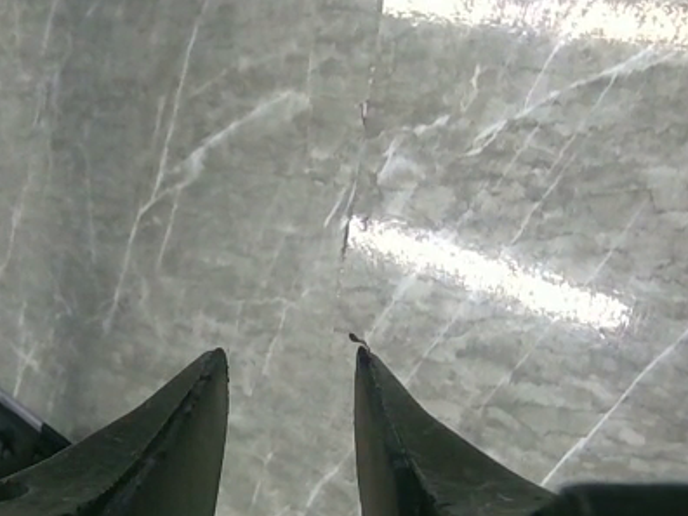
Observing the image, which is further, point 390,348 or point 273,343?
point 273,343

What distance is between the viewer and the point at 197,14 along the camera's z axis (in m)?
0.382

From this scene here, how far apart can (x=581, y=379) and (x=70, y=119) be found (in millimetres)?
373

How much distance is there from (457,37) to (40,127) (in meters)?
0.337

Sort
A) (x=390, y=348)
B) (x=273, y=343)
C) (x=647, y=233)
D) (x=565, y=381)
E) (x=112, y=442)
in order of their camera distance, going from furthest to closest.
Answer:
(x=273, y=343) > (x=390, y=348) > (x=565, y=381) > (x=647, y=233) > (x=112, y=442)

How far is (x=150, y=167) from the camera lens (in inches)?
16.83

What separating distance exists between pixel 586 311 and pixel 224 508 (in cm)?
27.9

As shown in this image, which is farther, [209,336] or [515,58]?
[209,336]

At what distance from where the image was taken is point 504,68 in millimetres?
285

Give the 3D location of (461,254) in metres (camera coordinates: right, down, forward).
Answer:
(0.052, -0.001, 0.310)

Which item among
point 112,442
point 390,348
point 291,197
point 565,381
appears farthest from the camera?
point 291,197

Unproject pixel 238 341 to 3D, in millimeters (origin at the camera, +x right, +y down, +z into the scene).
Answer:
(-63, 50, 406)

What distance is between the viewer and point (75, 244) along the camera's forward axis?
1.619 feet

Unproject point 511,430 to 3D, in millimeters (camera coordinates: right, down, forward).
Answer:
(75, 78, 309)

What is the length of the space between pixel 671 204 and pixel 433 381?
5.23 inches

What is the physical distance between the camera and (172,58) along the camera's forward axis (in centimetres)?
39.9

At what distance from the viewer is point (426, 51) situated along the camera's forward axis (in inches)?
11.96

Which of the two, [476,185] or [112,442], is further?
[476,185]

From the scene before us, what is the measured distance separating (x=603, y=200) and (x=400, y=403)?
190mm

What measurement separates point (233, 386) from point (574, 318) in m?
0.216

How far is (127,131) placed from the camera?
1.426ft

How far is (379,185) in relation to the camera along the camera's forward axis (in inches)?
12.97

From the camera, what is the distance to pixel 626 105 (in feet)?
0.851
